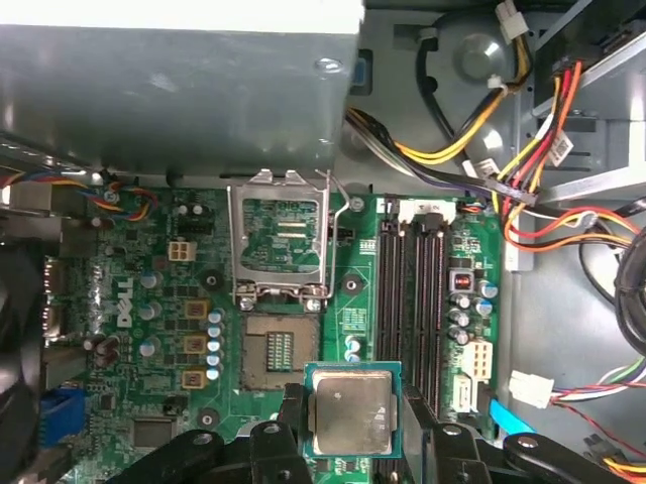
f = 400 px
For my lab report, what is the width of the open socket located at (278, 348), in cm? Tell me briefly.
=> About 4.0 centimeters.
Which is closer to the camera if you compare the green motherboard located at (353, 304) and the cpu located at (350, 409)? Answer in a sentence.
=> The cpu is nearer.
